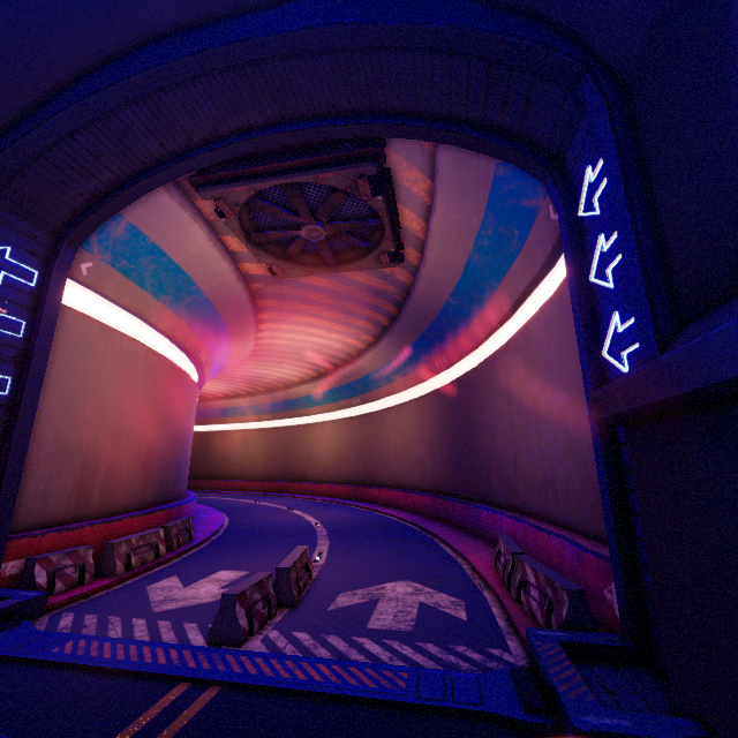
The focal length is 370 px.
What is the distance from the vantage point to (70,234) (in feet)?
33.0

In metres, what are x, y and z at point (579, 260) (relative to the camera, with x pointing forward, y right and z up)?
(7.14, 4.07, 2.11)

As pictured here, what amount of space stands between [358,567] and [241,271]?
13.0m

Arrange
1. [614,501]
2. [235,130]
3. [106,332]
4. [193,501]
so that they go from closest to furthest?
[614,501]
[235,130]
[106,332]
[193,501]

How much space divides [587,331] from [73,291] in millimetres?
14243

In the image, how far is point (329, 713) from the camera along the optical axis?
471cm

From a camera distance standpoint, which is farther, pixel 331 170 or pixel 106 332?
pixel 106 332

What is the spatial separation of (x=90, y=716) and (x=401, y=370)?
910 inches

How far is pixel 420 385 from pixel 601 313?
1969 cm

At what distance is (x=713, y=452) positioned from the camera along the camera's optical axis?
3488 millimetres

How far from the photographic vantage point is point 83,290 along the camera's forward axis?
11883mm

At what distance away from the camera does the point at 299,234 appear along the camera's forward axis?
13.4 meters

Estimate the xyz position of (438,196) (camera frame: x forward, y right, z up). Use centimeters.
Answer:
(1127, 213, 526)

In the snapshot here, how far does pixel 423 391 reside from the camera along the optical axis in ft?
84.7

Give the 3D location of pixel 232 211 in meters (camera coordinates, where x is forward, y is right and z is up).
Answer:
(11.74, -4.35, 5.01)

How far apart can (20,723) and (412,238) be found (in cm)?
1504

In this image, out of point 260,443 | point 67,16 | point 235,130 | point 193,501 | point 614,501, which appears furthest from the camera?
point 260,443

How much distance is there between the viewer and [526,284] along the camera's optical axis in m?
11.6

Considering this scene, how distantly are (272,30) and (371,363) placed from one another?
22.2m

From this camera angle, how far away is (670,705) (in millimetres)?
4531

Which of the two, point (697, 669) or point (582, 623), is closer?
point (697, 669)

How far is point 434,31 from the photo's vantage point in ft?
21.8

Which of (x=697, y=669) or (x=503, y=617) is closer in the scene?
(x=697, y=669)
